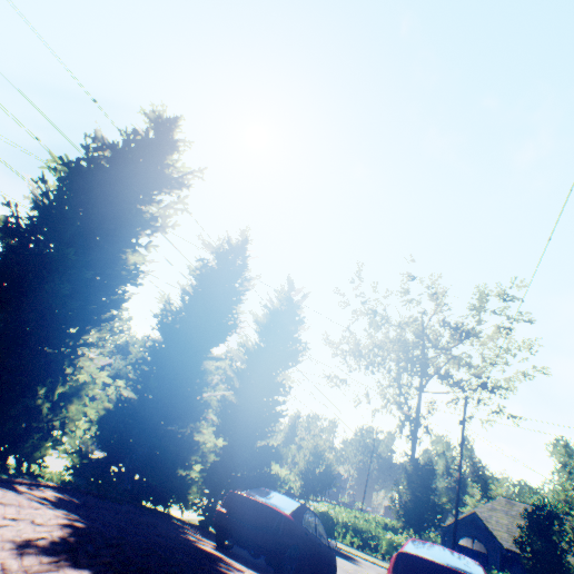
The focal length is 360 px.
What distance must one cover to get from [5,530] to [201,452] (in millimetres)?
8249

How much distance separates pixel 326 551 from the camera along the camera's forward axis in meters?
9.87

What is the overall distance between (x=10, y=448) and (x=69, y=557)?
13.3 feet

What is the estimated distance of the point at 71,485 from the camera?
8326 mm

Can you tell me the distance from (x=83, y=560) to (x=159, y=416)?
795cm

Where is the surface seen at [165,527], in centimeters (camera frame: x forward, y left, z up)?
(838, 273, -541)

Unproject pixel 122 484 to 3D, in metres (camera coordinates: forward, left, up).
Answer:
(10.72, 4.71, -5.66)

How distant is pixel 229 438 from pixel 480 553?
93.7 feet

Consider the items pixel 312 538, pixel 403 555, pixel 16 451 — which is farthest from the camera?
pixel 312 538

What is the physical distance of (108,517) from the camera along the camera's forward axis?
22.6 ft

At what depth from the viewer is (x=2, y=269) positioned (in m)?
7.83

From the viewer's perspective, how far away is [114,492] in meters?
10.3

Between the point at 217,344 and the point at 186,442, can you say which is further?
the point at 217,344

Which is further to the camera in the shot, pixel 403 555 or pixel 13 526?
pixel 403 555

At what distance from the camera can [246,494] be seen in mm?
8825

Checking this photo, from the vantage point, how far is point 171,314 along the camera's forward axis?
1336cm

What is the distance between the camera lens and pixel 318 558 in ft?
30.9

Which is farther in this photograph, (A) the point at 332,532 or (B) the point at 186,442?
(A) the point at 332,532

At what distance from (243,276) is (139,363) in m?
5.54

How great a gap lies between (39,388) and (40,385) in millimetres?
613

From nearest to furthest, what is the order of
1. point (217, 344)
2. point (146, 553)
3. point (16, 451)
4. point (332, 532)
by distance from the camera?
1. point (146, 553)
2. point (16, 451)
3. point (217, 344)
4. point (332, 532)

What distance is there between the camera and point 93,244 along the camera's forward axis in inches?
389

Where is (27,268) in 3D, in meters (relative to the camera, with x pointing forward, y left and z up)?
(8.39, 5.92, 0.45)
